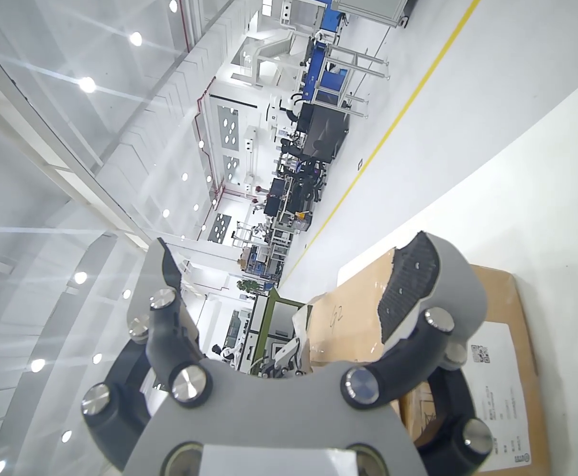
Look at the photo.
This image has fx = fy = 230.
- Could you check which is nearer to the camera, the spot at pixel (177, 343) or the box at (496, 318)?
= spot at pixel (177, 343)
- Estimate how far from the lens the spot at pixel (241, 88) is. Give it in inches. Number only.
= 216
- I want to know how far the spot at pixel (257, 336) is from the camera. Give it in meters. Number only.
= 1.96
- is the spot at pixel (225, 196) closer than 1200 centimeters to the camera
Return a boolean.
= True
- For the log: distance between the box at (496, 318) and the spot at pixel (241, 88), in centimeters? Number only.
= 668
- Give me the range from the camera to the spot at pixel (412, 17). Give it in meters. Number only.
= 2.14
